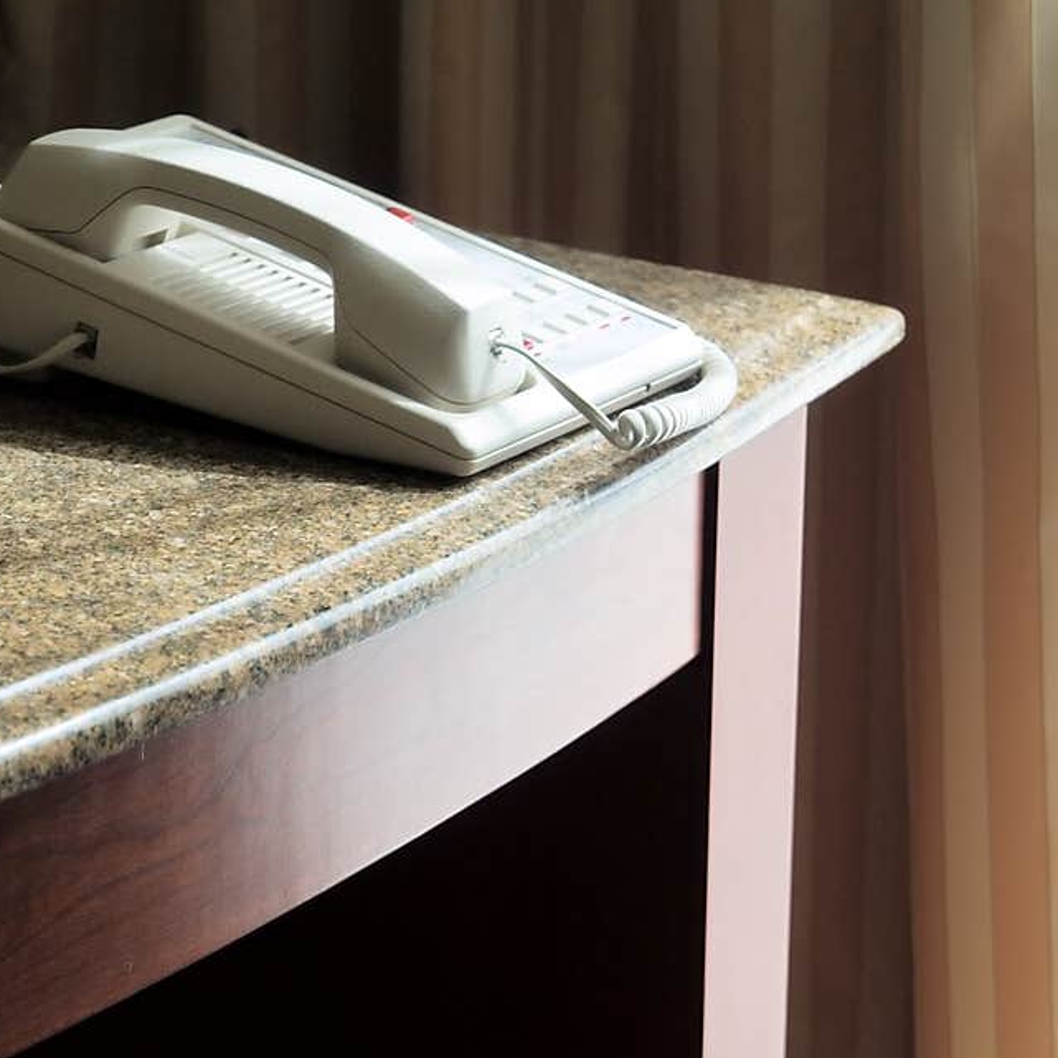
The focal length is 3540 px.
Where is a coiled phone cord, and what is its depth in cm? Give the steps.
Location: (654, 406)
Opposite edges: (494, 350), (727, 406)
Apparent span = sqrt((727 - 494)^2 + (406 - 350)^2) = 240 px
True span: about 7.2 cm
Depth = focal length * true span / apparent span = 3540 * 7.2 / 240 = 106.2 cm
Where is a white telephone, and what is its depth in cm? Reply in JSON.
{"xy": [289, 304], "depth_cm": 110.1}
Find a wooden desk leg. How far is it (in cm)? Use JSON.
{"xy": [751, 801], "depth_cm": 124.6}
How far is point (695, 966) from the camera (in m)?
1.25
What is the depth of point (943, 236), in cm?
136.5
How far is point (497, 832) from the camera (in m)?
1.33
